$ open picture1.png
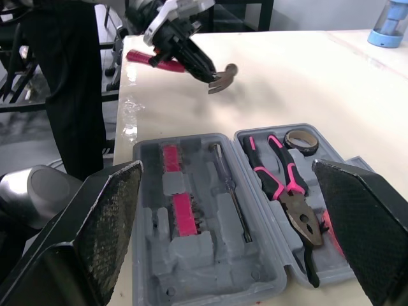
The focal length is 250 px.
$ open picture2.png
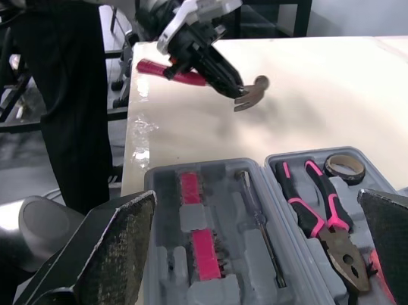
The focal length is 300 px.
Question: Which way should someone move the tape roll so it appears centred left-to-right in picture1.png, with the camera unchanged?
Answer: left

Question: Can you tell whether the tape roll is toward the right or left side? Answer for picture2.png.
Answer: right

